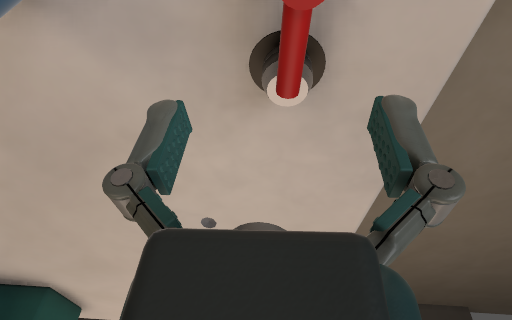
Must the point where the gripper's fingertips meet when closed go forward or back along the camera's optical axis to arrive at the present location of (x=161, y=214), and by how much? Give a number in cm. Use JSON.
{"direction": "back", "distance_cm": 3.4}

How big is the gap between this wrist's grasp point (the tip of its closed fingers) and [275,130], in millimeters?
160

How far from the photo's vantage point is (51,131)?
0.295 metres

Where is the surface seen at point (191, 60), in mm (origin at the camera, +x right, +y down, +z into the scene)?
(-48, -74, 227)

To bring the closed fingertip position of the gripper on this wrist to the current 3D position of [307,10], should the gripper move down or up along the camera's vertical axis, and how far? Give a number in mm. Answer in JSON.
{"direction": "up", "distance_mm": 59}

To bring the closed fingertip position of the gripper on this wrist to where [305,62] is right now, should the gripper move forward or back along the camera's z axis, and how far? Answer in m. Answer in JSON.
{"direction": "forward", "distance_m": 0.086}

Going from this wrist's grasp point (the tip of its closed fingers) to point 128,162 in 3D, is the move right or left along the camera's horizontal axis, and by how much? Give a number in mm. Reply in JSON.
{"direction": "left", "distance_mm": 49}

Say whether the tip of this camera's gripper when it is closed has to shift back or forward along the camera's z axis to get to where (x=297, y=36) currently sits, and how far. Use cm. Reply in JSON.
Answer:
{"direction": "forward", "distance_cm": 5.1}

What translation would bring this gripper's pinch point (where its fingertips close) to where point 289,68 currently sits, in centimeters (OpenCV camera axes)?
(1.2, -3.7, 6.6)

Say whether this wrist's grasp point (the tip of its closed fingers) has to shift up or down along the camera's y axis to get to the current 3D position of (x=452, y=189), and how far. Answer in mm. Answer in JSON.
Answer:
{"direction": "down", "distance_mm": 26}

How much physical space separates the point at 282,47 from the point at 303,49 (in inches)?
0.48

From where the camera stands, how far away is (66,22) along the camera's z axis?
0.210 m

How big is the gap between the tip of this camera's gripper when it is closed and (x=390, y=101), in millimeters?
40

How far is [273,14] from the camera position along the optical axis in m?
0.198

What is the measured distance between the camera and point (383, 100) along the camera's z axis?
0.106 meters

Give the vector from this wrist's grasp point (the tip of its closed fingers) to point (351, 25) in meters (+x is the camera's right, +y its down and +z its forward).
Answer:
(0.055, -0.070, 0.082)

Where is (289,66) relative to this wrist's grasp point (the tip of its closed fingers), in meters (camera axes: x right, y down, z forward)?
(0.012, -0.038, 0.065)

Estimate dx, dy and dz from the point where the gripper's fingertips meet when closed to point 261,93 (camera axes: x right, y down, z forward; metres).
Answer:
(-0.004, -0.035, 0.128)

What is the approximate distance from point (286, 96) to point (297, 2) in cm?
6.5

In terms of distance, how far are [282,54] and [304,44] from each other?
1.4 centimetres
